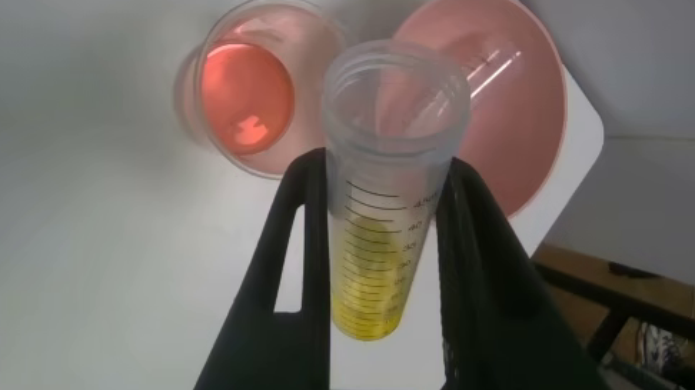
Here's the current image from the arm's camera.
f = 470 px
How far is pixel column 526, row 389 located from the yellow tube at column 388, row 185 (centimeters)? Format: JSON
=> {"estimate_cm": 5.2}
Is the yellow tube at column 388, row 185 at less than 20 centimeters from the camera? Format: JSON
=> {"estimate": true}
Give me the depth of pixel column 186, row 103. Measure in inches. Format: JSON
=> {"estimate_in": 11.1}
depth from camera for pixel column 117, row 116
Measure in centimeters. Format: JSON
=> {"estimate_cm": 26.8}
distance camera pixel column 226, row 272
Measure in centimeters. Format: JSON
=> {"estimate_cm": 30.8}
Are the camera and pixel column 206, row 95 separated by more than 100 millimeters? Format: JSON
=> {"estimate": true}
